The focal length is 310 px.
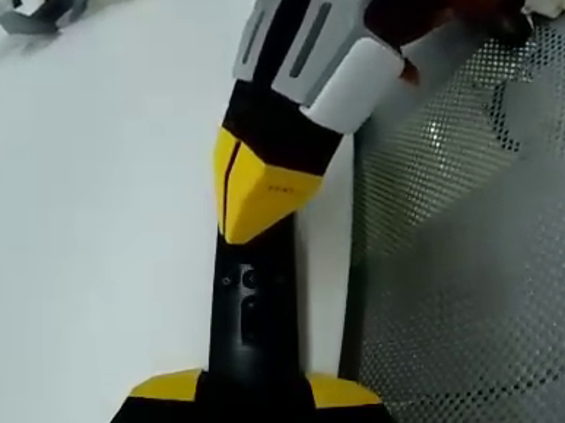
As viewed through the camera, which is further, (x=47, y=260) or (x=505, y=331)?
(x=47, y=260)

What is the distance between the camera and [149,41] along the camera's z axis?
29.2 cm

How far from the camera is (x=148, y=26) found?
32.0 centimetres

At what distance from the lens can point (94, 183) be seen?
0.175 meters

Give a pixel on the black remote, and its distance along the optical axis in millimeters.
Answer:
(251, 326), 116 millimeters

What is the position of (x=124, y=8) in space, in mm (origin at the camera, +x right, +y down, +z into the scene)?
(-251, -340, 378)

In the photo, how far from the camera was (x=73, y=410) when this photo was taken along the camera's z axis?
0.100m

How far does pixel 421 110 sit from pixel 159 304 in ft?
0.629

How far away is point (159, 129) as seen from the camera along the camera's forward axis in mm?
205

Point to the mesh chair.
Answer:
(535,282)

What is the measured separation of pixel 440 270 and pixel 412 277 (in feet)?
0.051

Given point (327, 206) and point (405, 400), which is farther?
point (327, 206)

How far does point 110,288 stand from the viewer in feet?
0.456

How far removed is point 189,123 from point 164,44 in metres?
0.155

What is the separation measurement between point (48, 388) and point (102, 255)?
82 millimetres

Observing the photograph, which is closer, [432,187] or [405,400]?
[405,400]

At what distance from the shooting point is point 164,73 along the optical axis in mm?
249

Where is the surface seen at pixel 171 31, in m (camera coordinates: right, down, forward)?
(-0.128, -0.217, 0.306)

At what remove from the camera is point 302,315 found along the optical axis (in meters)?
0.139
